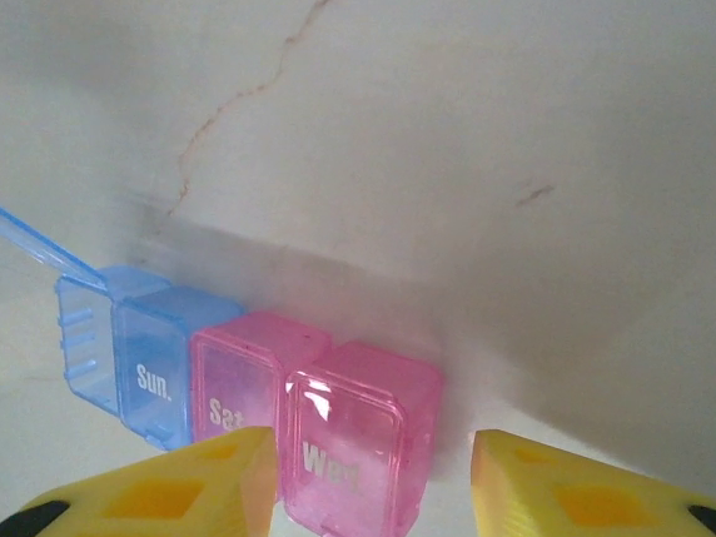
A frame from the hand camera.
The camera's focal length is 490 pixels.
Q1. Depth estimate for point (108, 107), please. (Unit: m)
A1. It's roughly 0.148 m from the lens.

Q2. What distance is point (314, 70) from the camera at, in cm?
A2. 10.9 cm, roughly.

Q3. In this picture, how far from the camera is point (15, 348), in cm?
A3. Looks like 21.3 cm.

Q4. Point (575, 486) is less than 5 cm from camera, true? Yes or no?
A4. No.

